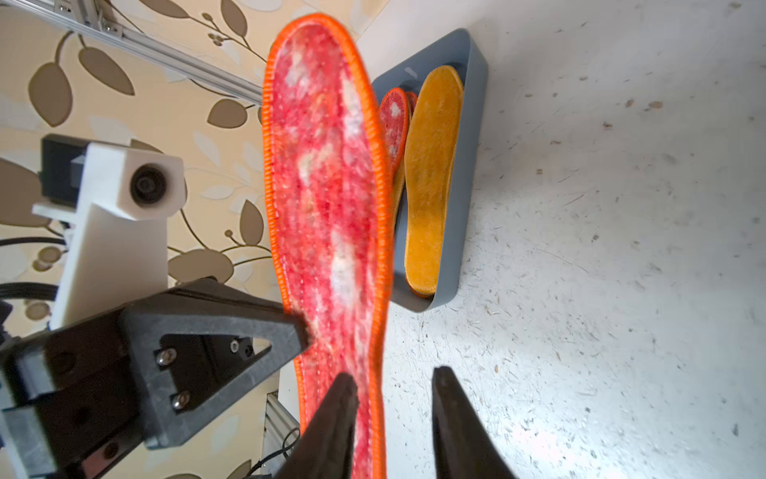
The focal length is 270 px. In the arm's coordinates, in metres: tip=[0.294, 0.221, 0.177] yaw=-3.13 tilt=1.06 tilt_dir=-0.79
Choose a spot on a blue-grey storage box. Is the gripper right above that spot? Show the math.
Blue-grey storage box: pixel (453, 50)
Going straight down, the gripper lands at: (567, 341)
Error right in the image ~ -0.070 m
Error up in the image ~ 0.275 m
Image right, in the arm's axes = (cos(yaw), sin(yaw)) = (cos(-3.13), sin(-3.13)) = (-1.000, -0.012)
Image up, in the arm's axes = (-sin(yaw), cos(yaw)) = (0.012, -1.000)
Move = error right * image right + error up * image up = -0.070 * (-1.000, -0.012) + 0.275 * (0.012, -1.000) = (0.073, -0.274) m
Target = tip + move = (0.294, 0.221) + (0.073, -0.274) = (0.367, -0.053) m
Length of the move = sqrt(0.073**2 + (-0.274)**2) = 0.284 m
Lined up (within 0.02 m)? 0.284 >= 0.02, so no
